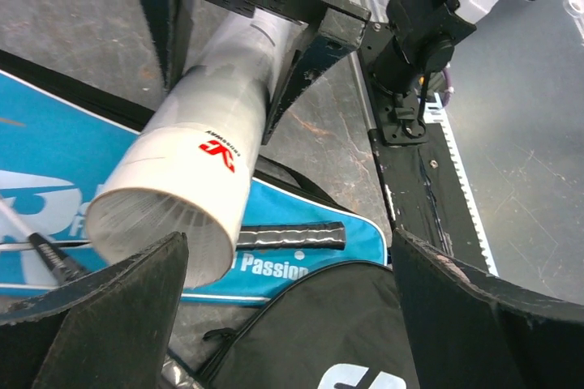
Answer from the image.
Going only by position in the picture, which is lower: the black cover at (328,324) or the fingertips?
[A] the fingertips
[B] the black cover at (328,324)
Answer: [B]
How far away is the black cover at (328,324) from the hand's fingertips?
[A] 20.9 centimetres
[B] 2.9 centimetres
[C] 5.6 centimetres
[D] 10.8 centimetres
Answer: [A]
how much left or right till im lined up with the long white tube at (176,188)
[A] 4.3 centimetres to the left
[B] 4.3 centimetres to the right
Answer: [A]
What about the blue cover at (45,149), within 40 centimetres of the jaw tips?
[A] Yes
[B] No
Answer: [A]
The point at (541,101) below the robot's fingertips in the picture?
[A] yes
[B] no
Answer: [B]
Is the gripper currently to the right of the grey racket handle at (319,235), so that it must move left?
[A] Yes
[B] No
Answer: [B]
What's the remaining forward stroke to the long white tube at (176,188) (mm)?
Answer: 8 millimetres
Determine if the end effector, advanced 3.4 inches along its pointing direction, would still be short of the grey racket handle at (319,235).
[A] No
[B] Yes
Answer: [B]
